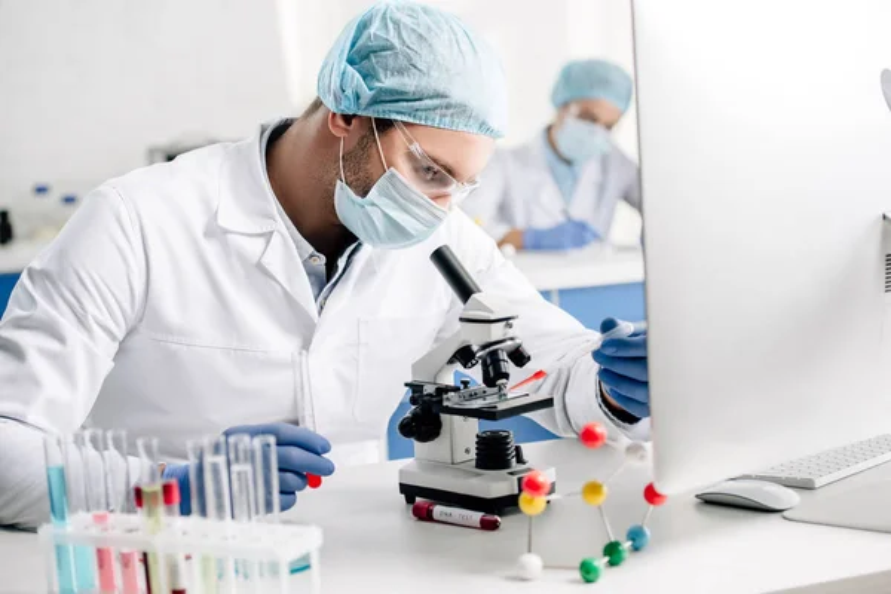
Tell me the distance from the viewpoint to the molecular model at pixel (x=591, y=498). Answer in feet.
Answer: About 5.4 feet.
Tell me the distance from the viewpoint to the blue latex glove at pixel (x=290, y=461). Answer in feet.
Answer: About 5.7 feet.
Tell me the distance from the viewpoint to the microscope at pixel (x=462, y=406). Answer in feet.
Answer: About 5.9 feet.
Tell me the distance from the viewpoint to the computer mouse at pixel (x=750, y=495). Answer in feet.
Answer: About 5.9 feet.
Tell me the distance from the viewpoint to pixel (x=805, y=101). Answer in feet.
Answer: About 5.3 feet.
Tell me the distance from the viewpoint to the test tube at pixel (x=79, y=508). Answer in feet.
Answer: About 5.0 feet.
